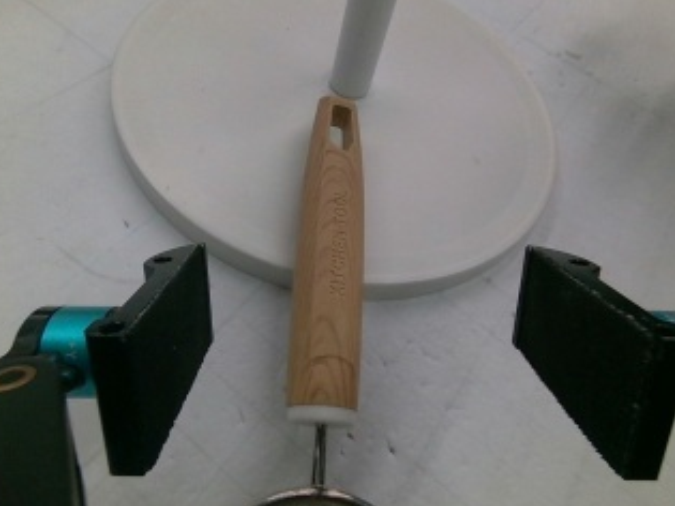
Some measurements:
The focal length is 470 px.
Query: camera to point (577,462) distance pls
Give it in centimetres. Answer in JSON.
Result: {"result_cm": 16.2}
Query: Distance between point (281,24) and point (423,97) please
Give it in centimetres. Answer in JSON.
Result: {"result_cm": 8.2}
Query: Estimate how far from the lens point (412,247) is. Give it in centimetres. Answer in JSON.
Result: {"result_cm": 17.9}
Query: Which one is deeper in the image, point (58,316) or point (281,24)? Answer in JSON.
Result: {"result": "point (281,24)"}
Query: whats closer to the camera point (346,232) or point (423,97)
Answer in JSON.
Result: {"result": "point (346,232)"}
Query: the depth at point (202,487)? Give it in centimetres. Answer in JSON.
Result: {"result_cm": 13.3}
